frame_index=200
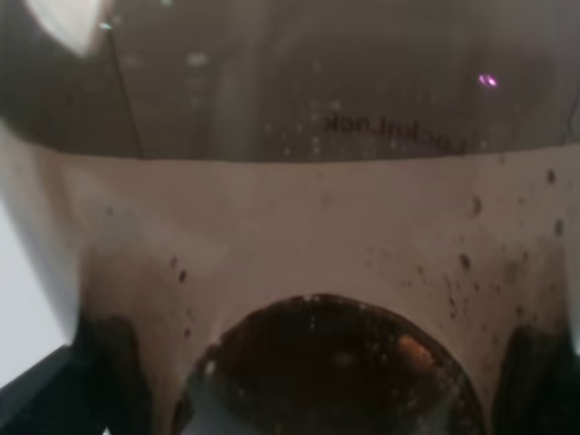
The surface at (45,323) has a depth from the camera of 0.24m.
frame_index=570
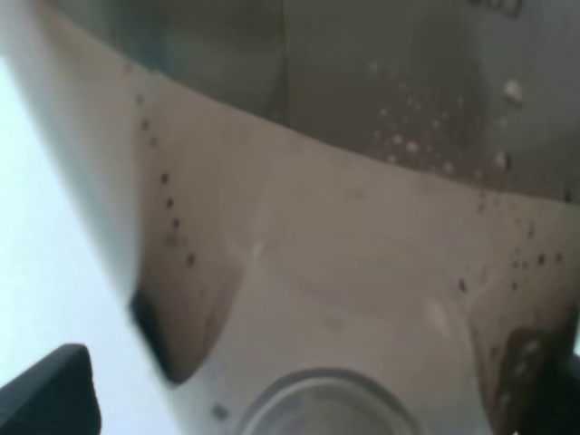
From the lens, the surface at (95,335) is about 0.20m away.
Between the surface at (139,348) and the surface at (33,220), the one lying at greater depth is the surface at (33,220).
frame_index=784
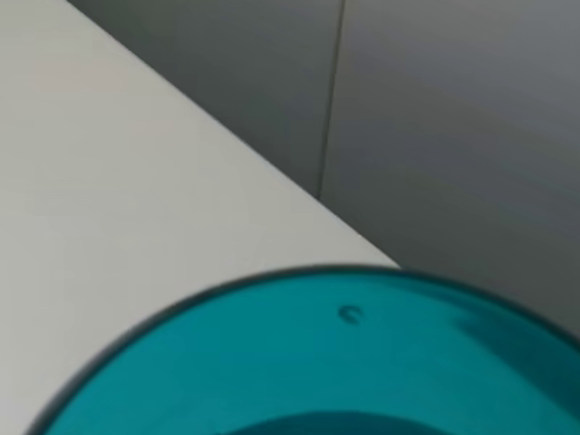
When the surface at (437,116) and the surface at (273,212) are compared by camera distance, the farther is the surface at (437,116).
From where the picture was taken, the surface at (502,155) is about 0.54m away.
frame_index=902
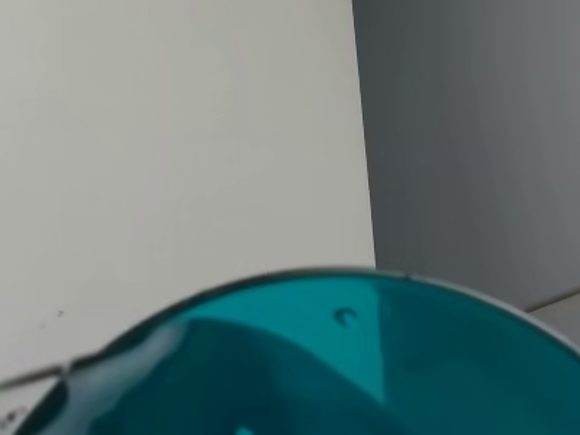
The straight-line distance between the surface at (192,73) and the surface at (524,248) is 0.23m.
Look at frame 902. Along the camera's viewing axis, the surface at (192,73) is 0.39m out.
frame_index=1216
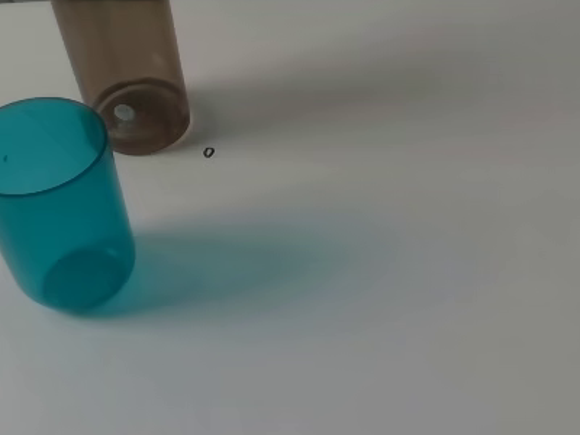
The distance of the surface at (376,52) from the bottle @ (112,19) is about 0.20m.
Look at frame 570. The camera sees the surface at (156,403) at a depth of 0.19m.
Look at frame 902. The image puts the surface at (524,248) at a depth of 0.51m.
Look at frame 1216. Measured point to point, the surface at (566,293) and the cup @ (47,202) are 0.26m apart.
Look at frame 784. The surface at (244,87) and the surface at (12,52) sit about 0.19m from each other.
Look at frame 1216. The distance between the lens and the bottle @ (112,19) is 0.46m.
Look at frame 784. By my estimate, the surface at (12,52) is 0.58m from the camera.
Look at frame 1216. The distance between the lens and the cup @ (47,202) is 0.39m.
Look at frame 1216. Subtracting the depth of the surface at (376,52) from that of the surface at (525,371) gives -0.17m.
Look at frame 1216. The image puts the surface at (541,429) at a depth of 0.40m.
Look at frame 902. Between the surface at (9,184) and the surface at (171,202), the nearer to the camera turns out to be the surface at (9,184).
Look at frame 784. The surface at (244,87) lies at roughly 0.70m from the camera.
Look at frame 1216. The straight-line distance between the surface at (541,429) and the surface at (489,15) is 0.32m.
